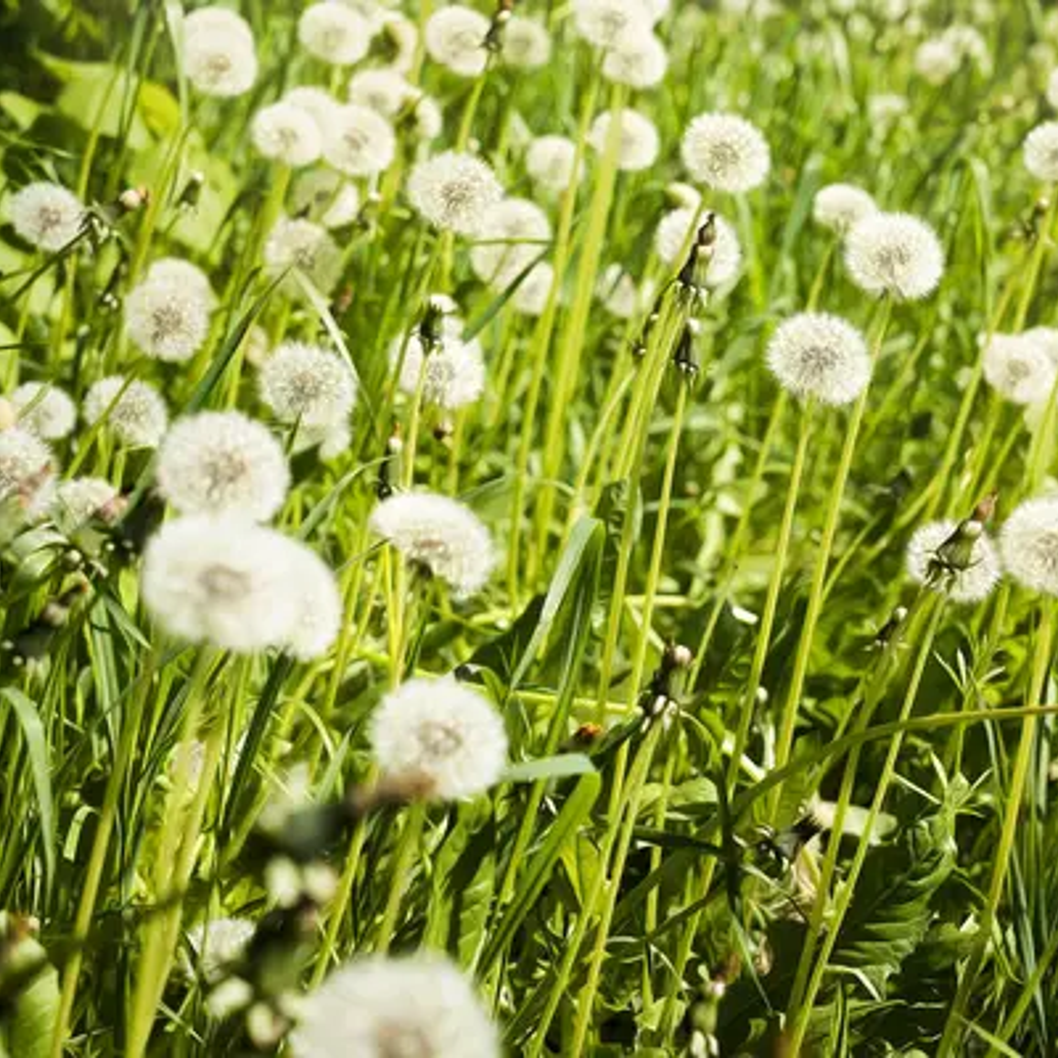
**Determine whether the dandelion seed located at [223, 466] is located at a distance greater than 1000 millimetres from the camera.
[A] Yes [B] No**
B

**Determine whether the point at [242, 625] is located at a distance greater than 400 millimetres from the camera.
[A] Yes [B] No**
A

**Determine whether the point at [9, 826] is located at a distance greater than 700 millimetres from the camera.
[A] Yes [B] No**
A

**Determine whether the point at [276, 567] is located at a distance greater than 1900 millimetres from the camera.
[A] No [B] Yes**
A

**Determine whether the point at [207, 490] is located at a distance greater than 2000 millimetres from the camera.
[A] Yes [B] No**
B

